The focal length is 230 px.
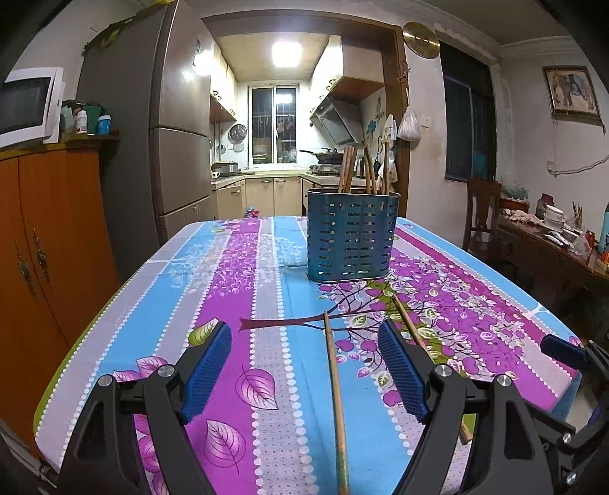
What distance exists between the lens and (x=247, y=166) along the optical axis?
10.829ft

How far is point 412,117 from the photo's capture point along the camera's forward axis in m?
1.256

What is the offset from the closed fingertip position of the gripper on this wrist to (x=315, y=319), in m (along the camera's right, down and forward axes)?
(0.015, 0.040, 0.155)

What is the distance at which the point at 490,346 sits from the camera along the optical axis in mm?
210

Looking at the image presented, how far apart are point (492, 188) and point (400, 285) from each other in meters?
1.972

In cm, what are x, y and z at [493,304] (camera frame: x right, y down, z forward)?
(31.4, 7.4, 28.9)

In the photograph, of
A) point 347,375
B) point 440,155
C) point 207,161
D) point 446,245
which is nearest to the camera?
point 347,375

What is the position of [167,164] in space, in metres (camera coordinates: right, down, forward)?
(-0.531, -0.369, 0.748)

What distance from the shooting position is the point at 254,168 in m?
3.369

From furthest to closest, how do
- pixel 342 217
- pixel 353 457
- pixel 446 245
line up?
1. pixel 446 245
2. pixel 342 217
3. pixel 353 457

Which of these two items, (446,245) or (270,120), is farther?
(270,120)

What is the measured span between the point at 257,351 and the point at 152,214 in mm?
804

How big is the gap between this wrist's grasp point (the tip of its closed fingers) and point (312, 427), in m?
0.102

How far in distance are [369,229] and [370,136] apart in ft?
6.752

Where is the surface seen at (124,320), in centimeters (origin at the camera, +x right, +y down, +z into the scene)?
(-25.5, 8.8, 25.4)

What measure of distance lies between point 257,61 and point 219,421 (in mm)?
3277

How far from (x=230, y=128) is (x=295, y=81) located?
49.73 inches

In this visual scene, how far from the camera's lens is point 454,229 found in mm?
1684

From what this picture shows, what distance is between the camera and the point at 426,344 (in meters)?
0.232

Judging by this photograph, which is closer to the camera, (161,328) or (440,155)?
(161,328)

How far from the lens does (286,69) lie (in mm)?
2419

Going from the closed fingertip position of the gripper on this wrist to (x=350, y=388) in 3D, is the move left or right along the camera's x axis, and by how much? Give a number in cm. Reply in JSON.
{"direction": "right", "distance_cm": 4.3}

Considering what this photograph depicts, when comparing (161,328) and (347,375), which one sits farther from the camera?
(161,328)

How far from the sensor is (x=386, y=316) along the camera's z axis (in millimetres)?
286

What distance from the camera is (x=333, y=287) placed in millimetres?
357

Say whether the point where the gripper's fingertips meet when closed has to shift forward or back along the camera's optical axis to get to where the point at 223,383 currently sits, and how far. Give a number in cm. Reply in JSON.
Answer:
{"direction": "forward", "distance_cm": 5.9}

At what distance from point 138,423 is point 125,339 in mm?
133
